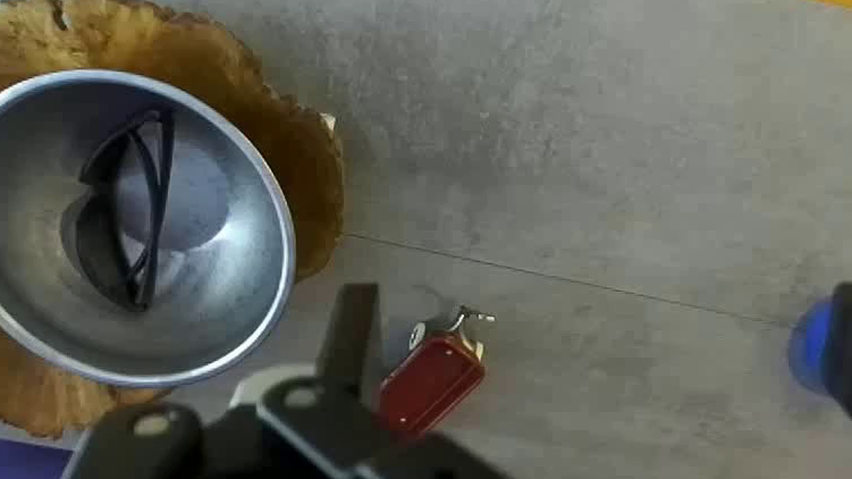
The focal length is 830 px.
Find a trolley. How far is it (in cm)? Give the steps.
Pixel: (435, 379)
Edges: (407, 351), (474, 389)
Size in the image = √((474 − 407)² + (389 − 351)²) = 77 px
Physical size ≈ 5.5 cm
Distance from the camera = focal length × physical size ÷ size in the image = 830 × 5.5 ÷ 77 = 59.3 cm
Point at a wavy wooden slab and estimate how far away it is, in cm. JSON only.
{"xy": [217, 45], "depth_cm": 47.0}
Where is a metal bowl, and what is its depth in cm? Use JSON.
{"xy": [18, 267], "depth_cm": 51.3}
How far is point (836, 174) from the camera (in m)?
0.562
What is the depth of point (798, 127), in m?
0.548
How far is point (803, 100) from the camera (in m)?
0.541
